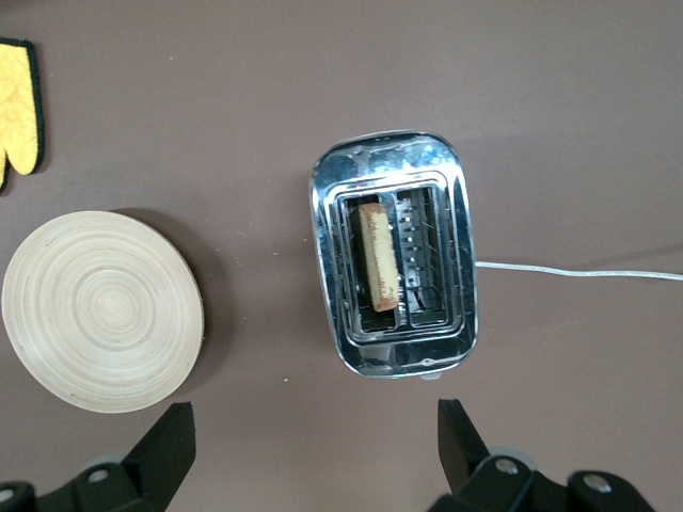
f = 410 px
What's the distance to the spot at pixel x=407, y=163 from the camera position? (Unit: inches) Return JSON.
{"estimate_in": 15.4}
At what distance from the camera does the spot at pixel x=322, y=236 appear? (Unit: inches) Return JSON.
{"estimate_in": 16.2}
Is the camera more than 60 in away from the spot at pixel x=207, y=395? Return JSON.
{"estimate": false}
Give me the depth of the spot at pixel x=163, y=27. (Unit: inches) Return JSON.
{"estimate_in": 21.7}
